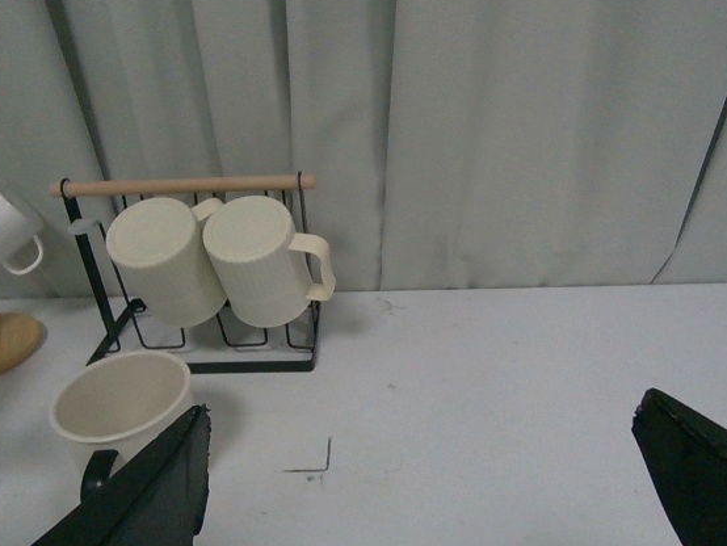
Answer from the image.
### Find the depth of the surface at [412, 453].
Roughly 42.1 cm

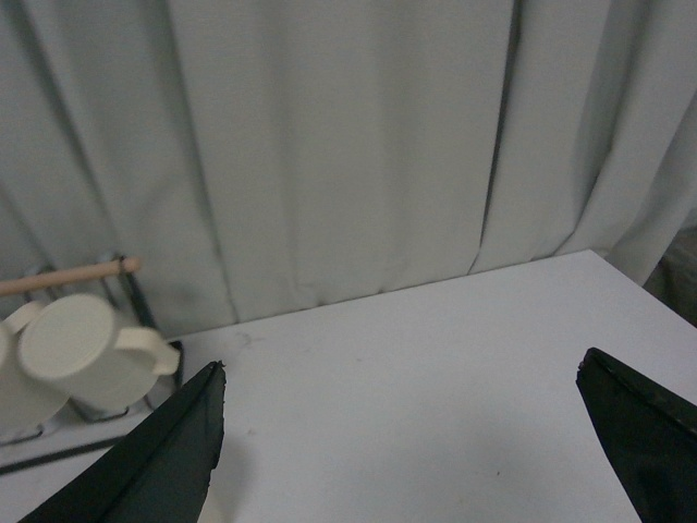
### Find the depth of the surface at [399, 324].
Roughly 58.1 cm

